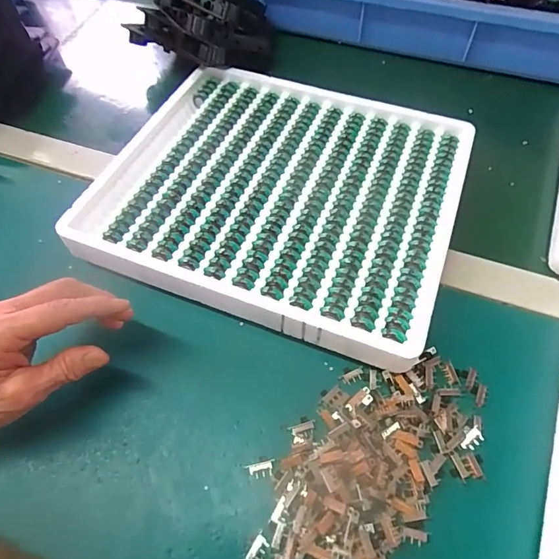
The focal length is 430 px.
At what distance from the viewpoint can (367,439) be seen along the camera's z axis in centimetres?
30.5

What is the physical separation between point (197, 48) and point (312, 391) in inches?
15.99

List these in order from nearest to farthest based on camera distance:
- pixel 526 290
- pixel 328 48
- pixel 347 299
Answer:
pixel 347 299 < pixel 526 290 < pixel 328 48

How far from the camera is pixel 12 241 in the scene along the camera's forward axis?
0.422 m

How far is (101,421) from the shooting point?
1.077ft

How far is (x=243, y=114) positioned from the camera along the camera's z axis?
1.549 ft

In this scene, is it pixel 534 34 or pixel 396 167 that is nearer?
pixel 396 167

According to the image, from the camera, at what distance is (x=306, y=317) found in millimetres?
322

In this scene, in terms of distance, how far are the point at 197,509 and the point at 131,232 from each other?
229mm

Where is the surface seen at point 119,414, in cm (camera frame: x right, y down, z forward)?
(-12.4, 10.4, 33.1)

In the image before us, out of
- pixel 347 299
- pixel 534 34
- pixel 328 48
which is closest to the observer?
pixel 347 299

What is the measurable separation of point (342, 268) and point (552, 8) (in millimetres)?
397

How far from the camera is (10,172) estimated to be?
0.469 meters

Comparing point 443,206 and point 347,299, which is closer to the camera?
point 347,299

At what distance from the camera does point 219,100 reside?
486 mm

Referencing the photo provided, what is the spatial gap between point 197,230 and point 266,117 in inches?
6.85

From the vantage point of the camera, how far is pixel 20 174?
46.8 cm

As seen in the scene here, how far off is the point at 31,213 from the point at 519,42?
1.914 ft

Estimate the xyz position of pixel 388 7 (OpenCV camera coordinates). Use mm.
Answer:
(131, -327, 511)

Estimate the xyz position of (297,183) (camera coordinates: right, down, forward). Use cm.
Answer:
(1.8, -9.2, 40.9)

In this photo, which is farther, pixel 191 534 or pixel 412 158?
pixel 412 158

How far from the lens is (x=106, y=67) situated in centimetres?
70.2

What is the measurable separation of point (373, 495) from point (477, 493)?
0.075 metres
